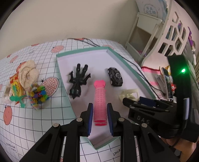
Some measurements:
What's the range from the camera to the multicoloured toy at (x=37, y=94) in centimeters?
12.7 cm.
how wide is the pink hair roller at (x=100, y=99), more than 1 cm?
Yes.
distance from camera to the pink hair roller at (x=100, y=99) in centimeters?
14.2 cm.
